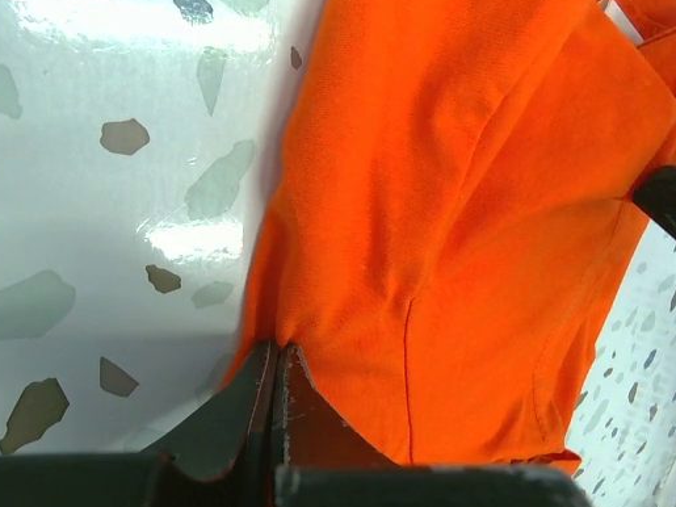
**Distance between end-effector fingertips and the orange cloth at (450, 231)?**
My estimate: 2.6 inches.

